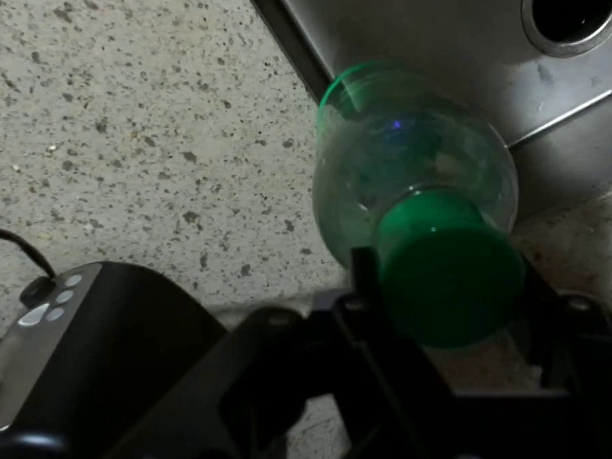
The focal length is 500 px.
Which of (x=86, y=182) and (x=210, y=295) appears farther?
(x=210, y=295)

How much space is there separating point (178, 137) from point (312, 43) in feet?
0.641

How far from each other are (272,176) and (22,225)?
0.218 m

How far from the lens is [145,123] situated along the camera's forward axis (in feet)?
1.300

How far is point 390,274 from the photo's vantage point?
0.137m

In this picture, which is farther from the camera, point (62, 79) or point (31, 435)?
point (62, 79)

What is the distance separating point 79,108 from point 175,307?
0.183m

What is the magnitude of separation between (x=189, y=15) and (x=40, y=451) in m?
0.294

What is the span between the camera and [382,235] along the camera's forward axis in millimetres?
153

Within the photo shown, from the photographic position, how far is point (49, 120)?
1.295 ft

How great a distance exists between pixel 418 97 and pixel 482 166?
0.040m

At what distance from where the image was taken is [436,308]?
141 millimetres

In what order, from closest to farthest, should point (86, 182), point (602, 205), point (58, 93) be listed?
point (58, 93), point (86, 182), point (602, 205)

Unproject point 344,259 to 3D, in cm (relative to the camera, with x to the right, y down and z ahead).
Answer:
(1.5, 1.1, 19.0)

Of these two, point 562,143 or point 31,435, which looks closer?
point 31,435

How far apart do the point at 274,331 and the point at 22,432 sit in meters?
0.269

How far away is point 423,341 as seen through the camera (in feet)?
0.476

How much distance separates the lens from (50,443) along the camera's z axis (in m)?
0.308

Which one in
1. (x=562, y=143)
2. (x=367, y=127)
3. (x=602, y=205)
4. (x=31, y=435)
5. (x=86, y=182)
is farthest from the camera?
(x=562, y=143)

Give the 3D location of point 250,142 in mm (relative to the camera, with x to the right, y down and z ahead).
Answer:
(-44, -70, 406)

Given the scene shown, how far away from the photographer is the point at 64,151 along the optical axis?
40.8 cm

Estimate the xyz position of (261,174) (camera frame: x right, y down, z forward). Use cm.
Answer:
(-3.6, -4.6, 42.1)

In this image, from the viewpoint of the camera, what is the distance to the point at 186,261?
1.527 ft
